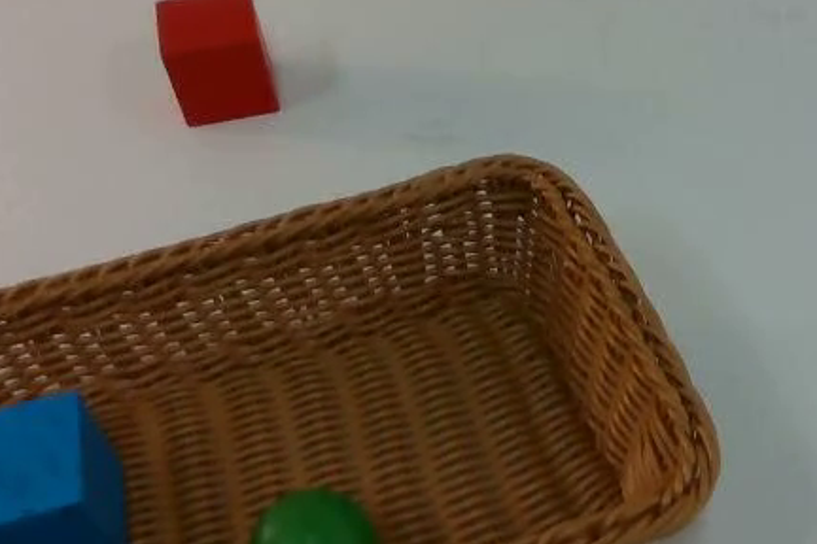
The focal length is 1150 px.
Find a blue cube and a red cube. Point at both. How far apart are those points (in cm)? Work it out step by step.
Blue cube: at (42, 527), depth ≈ 39.0 cm
Red cube: at (210, 36), depth ≈ 58.8 cm
Difference across the image ≈ 21.7 cm
Depth difference = 58.8 − 39.0 = 19.8 cm
Total distance = √(difference across the image² + depth difference²) = √(21.7² + 19.8²) = 29.4 cm
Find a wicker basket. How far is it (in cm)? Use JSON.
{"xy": [441, 348], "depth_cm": 49.6}
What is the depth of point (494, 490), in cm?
44.8
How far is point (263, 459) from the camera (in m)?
0.461
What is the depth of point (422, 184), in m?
0.483
